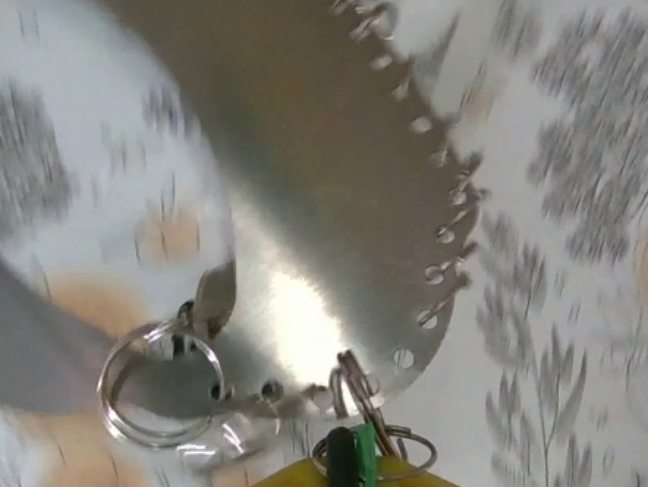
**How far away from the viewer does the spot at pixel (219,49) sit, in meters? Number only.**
0.163

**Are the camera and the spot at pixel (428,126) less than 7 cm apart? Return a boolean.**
False

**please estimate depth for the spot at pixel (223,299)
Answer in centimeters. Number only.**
15.7

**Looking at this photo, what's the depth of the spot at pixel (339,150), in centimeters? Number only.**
16.4

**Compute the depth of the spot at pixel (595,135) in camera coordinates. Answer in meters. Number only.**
0.186

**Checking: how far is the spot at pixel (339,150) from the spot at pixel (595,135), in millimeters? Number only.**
88

